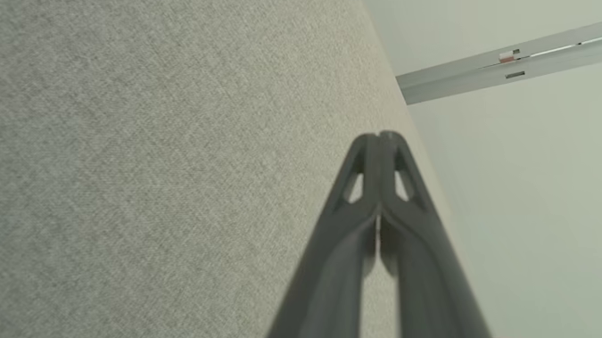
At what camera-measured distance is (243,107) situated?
9.09 inches

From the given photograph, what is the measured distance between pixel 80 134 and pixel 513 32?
718 mm

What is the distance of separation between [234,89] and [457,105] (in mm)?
673

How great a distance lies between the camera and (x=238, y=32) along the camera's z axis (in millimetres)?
234

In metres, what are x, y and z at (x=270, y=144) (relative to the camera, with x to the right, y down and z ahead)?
(-0.016, -0.014, 0.244)

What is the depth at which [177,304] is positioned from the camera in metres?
0.191

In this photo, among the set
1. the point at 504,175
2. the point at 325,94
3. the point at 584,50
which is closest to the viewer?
the point at 325,94

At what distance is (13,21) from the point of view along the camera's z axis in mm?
148

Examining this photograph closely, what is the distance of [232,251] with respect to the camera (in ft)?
0.705

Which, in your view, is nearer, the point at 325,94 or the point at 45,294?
the point at 45,294

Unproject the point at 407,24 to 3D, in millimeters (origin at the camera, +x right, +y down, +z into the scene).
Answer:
(189, -258, 742)

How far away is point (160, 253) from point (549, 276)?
3.397 ft

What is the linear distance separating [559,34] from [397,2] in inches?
10.99

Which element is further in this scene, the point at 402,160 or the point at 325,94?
the point at 325,94

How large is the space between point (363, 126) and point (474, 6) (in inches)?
18.64

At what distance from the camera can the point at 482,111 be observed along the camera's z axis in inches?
31.24

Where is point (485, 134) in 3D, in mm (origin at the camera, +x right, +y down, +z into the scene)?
(365, -67, 822)

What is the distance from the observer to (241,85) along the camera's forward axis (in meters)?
0.230

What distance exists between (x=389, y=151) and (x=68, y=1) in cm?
13.7

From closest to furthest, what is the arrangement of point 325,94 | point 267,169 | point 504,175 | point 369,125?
point 267,169 < point 325,94 < point 369,125 < point 504,175

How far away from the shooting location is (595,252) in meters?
0.888

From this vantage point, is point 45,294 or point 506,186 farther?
point 506,186

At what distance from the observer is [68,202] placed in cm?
15.9
